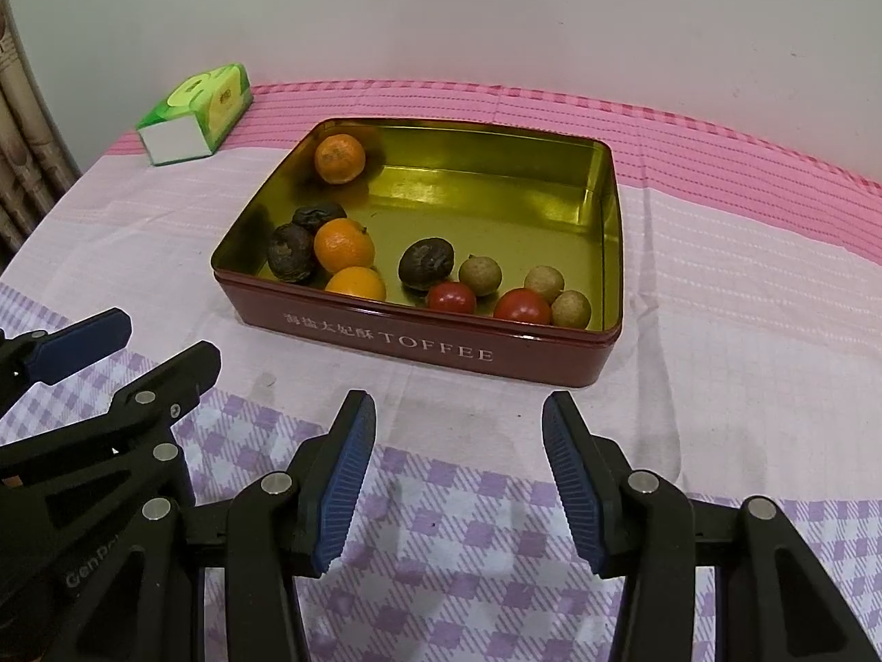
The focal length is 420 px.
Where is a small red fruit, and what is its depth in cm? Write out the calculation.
Location: (519, 304)
Endpoints: (498, 301), (550, 309)
Size in the image = √((550 - 498)² + (309 - 301)²) = 53 px
True size ≈ 2.9 cm
Distance = focal length · true size / size in the image = 420 · 2.9 / 53 = 23.0 cm
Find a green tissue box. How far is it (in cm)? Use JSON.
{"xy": [194, 118], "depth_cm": 36.5}
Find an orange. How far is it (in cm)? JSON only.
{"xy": [340, 155], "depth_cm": 32.1}
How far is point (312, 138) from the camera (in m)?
0.322
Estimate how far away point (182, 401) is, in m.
0.115
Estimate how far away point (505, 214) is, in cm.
31.3
